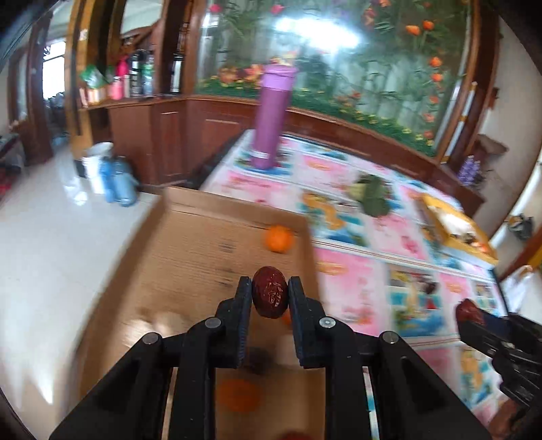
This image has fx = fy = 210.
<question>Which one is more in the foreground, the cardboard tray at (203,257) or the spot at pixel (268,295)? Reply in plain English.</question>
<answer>The cardboard tray at (203,257) and the spot at pixel (268,295) differ in depth, and the closer of them is the spot at pixel (268,295).</answer>
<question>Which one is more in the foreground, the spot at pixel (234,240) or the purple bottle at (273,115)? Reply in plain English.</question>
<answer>The spot at pixel (234,240) and the purple bottle at (273,115) differ in depth, and the closer of them is the spot at pixel (234,240).</answer>
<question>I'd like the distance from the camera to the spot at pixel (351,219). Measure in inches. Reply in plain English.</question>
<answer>Measured from the camera, the spot at pixel (351,219) is 14.1 inches away.</answer>
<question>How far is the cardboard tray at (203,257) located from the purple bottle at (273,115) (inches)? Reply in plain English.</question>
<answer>The distance of the cardboard tray at (203,257) from the purple bottle at (273,115) is about 11.2 inches.</answer>
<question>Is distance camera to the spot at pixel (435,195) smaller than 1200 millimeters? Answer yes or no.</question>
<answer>yes</answer>
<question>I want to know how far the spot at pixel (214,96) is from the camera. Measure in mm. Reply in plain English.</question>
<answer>The camera sees the spot at pixel (214,96) at a depth of 1078 millimeters.</answer>
